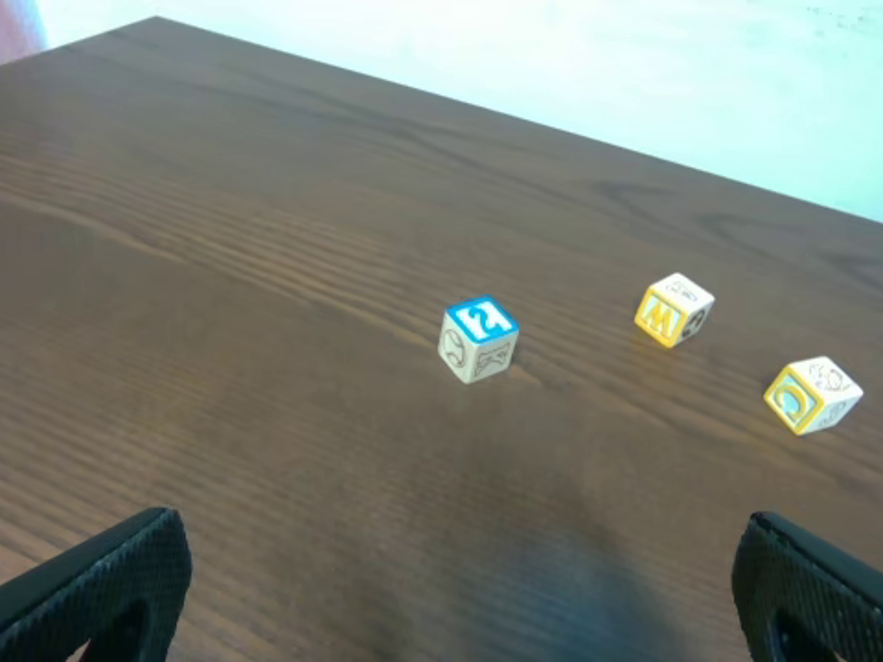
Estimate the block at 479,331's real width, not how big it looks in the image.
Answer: 4.3 cm.
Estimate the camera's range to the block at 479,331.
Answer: 30.3 cm.
